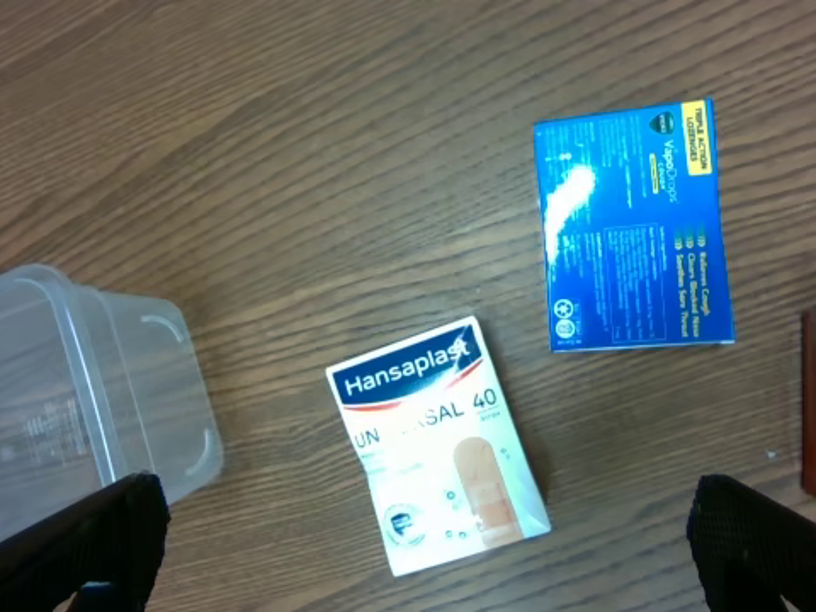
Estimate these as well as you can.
If we want the gripper farther from the blue box located at x=638, y=289, do we nudge it right or left?
=> left
In the direction the gripper is pointing, would moving 38 centimeters take the fingertips beyond the blue box located at x=638, y=289?
=> yes
